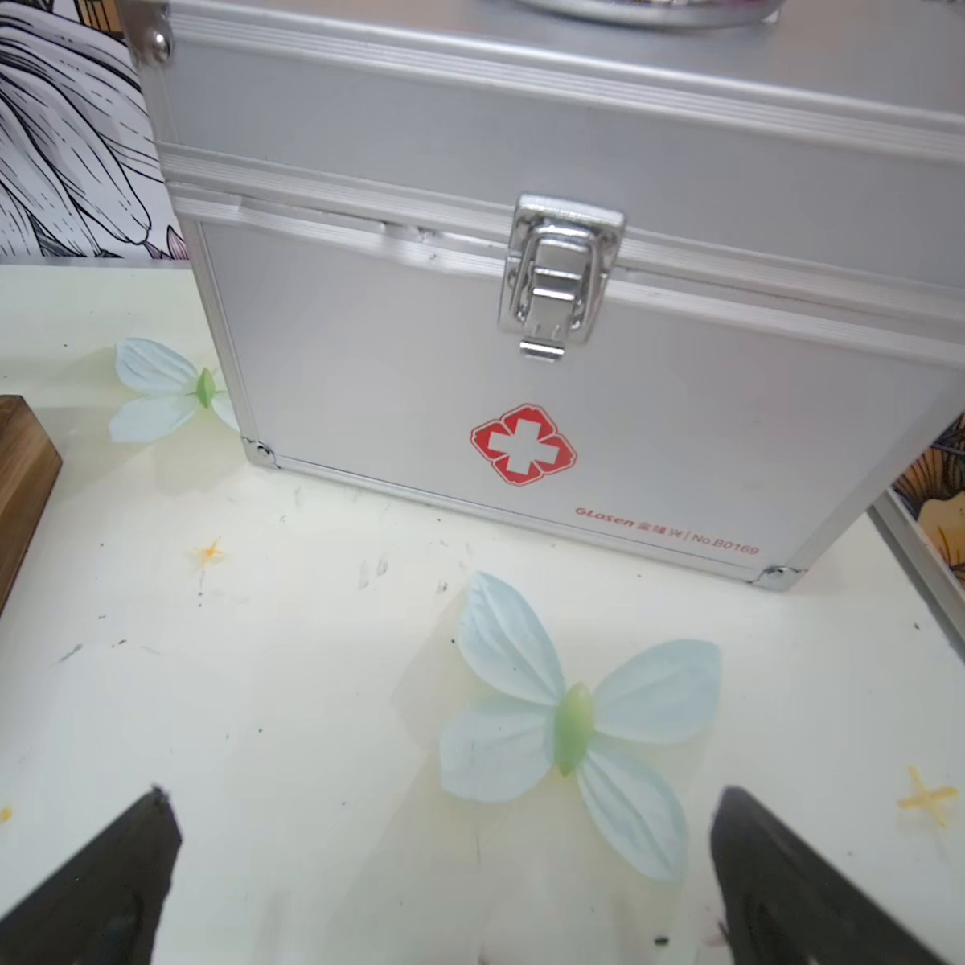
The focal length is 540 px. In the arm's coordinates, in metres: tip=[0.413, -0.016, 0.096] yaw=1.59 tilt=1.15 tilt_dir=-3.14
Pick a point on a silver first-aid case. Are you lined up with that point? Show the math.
Silver first-aid case: at (613, 286)
Where the gripper would land if lowered straight down: (431, 885)
Gap right in the image ≈ 0.048 m
Gap up in the image ≈ 0.126 m
Image right, in the arm's axes = (cos(yaw), sin(yaw)) = (cos(1.59), sin(1.59)) = (-0.019, 1.000)
Image up, in the arm's axes = (-sin(yaw), cos(yaw)) = (-1.000, -0.019)
Move = gap right · image right + gap up · image up = 0.048 · (-0.019, 1.000) + 0.126 · (-1.000, -0.019) = (-0.127, 0.046) m
Goal = tip + move = (0.413, -0.016) + (-0.127, 0.046) = (0.286, 0.030) m
Length of the move = √((-0.127)² + 0.046²) = 0.135 m
Lined up (within 0.02 m)? 0.135 ≥ 0.02, so no
